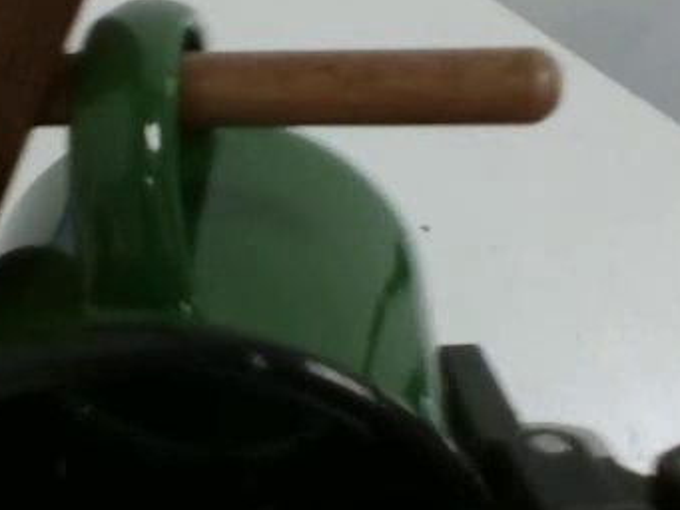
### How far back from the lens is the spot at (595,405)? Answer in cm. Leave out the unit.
41

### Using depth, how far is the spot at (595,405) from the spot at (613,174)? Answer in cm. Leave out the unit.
16

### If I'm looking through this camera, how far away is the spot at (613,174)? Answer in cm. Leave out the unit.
54

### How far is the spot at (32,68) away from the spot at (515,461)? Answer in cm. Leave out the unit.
7

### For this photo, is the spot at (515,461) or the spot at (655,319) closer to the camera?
spot at (515,461)

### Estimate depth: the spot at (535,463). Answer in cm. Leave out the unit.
15

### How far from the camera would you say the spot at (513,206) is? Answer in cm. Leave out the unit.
48

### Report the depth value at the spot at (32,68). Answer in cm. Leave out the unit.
14

